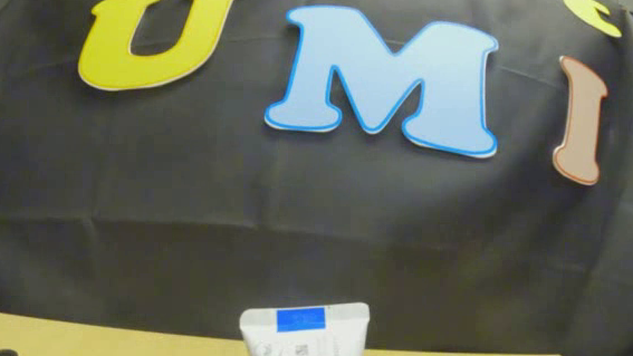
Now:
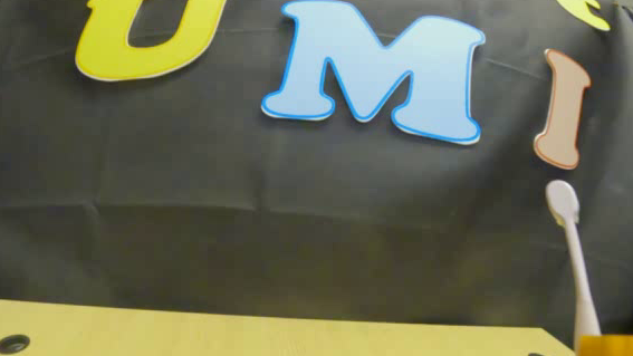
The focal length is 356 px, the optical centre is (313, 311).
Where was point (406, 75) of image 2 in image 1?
[417, 84]
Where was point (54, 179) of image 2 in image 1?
[52, 190]
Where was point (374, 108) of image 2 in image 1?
[384, 119]
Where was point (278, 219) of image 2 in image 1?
[281, 237]
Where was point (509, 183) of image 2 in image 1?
[527, 200]
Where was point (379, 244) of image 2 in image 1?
[388, 265]
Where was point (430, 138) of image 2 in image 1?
[443, 151]
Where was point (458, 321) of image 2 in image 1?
[472, 348]
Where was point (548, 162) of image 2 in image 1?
[568, 177]
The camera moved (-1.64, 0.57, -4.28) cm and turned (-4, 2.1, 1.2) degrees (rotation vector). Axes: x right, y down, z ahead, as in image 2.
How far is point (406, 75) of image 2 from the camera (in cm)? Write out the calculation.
Match in image 1: (417, 84)
Lens distortion: too large to triangulate
Depth by eye ≈ 49.3 cm
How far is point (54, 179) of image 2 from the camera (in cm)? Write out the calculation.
Match in image 1: (52, 190)
Lens distortion: too large to triangulate
Depth by eye ≈ 51.7 cm
